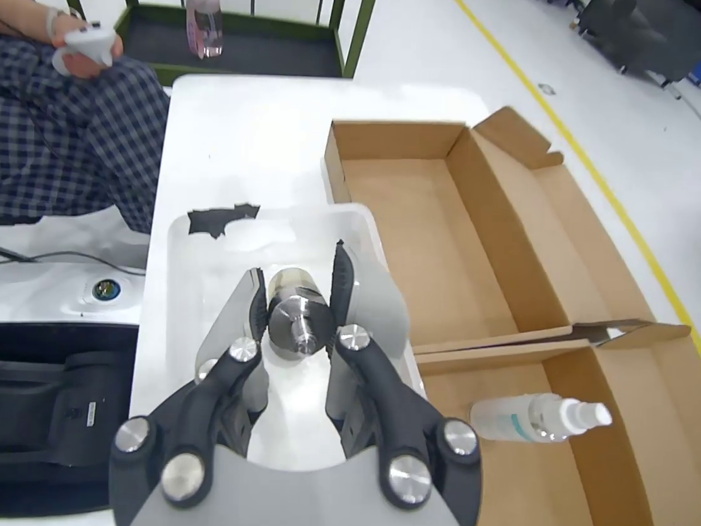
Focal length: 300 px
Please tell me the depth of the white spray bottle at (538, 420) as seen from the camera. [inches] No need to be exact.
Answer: 9
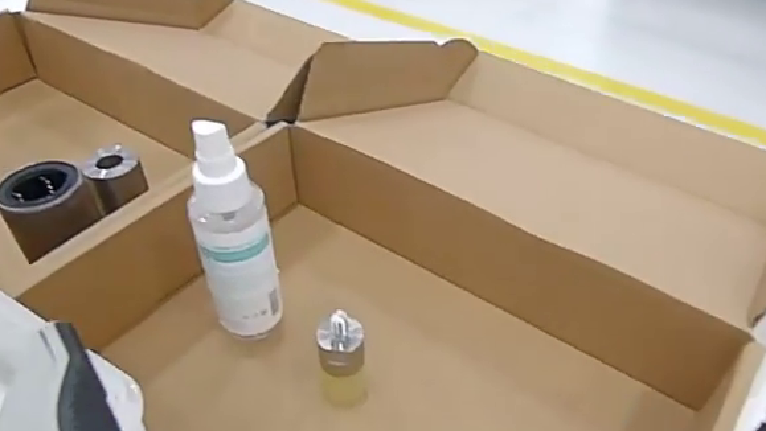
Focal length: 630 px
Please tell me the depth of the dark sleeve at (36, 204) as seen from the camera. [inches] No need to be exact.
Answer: 14
